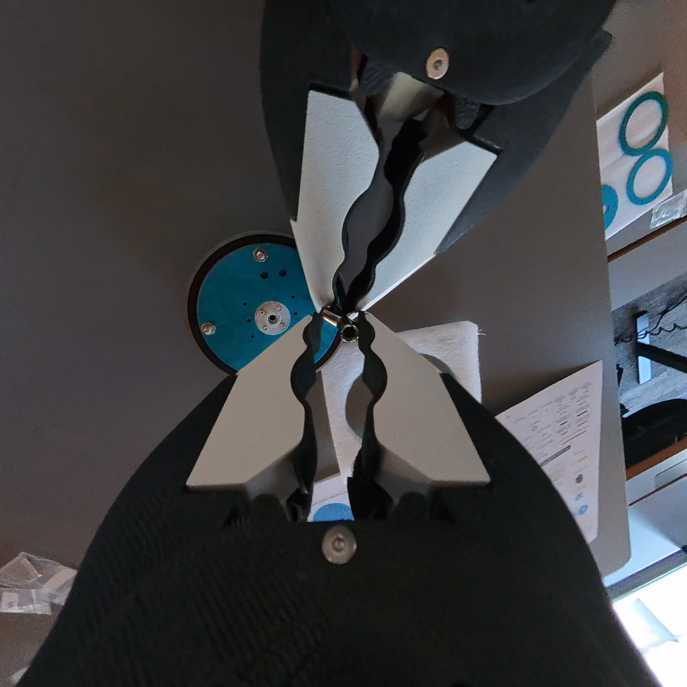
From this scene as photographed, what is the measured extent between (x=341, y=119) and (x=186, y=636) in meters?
0.122

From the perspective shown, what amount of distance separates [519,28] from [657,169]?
1.007 meters

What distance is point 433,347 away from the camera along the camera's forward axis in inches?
8.29

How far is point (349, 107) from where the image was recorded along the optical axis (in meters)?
0.086

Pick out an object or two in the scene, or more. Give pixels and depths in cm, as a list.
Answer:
- wrench (332, 317): 14.3 cm
- blue plate (230, 297): 16.1 cm

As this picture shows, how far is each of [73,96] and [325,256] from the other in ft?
0.484

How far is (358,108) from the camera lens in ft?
0.286

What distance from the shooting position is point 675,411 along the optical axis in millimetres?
1386

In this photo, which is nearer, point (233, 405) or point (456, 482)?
point (456, 482)

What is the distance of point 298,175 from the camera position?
0.329 feet

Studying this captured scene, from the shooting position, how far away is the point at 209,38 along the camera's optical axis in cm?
14.0

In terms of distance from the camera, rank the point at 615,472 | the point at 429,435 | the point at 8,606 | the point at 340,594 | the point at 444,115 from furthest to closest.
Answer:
the point at 615,472
the point at 8,606
the point at 444,115
the point at 429,435
the point at 340,594

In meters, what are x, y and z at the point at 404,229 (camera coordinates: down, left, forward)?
(-0.046, -0.025, 0.117)

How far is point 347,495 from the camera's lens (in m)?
0.271

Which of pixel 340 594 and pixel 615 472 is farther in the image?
pixel 615 472

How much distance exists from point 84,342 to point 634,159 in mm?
1070

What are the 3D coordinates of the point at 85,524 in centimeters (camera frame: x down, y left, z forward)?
(14.5, 20.7, 23.1)

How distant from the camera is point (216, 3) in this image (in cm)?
13.6
